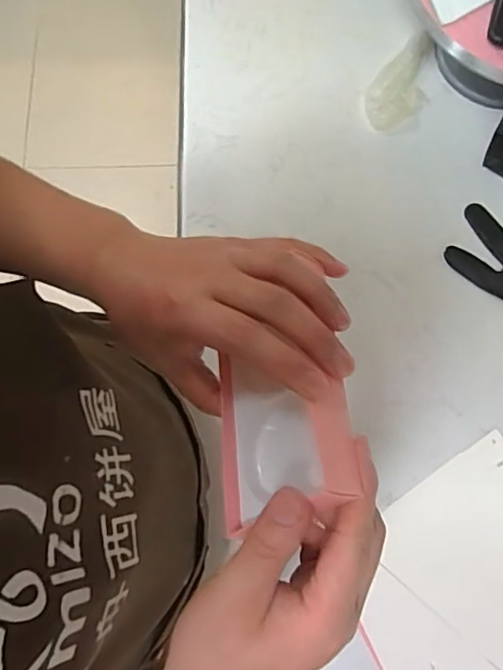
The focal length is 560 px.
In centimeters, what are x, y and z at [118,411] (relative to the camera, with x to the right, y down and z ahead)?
(-8.2, 4.8, 37.7)

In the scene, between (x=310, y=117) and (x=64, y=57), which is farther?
(x=64, y=57)

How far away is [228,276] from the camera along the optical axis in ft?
0.999

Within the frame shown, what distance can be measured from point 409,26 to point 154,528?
67.8cm

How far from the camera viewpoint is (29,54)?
1861mm

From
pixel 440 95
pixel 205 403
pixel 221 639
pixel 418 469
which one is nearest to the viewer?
pixel 221 639

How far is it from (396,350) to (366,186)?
0.694 feet

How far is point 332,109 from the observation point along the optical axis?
2.294 feet

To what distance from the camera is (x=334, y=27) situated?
0.735 meters

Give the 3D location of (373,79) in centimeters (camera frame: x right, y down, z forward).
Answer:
(16.0, -33.3, 69.6)

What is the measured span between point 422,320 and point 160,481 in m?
0.380

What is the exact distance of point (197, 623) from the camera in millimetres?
280

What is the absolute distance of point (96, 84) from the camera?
182.0cm

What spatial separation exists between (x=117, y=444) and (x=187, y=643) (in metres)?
0.124

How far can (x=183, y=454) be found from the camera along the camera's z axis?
46.4 centimetres

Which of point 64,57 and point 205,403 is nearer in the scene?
point 205,403

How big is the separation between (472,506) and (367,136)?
1.530 feet

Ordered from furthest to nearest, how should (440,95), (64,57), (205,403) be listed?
(64,57), (440,95), (205,403)

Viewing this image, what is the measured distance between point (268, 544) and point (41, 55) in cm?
198.1

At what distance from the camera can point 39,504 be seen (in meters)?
0.290

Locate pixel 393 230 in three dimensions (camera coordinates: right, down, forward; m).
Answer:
(0.179, -0.132, 0.672)

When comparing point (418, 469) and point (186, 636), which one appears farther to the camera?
point (418, 469)

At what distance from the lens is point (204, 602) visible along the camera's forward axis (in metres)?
0.280
